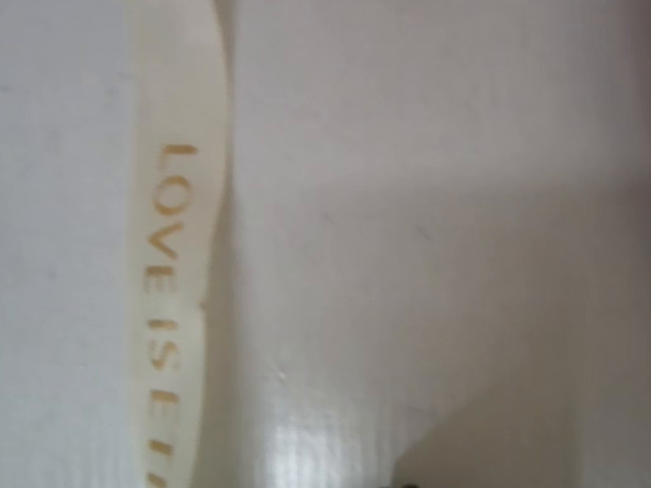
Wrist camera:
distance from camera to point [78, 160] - 0.115 m.
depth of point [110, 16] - 0.111 m.
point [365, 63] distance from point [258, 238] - 0.043 m.
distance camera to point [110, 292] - 0.113 m.
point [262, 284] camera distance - 0.102 m.
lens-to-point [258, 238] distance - 0.102 m.
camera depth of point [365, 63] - 0.093 m.
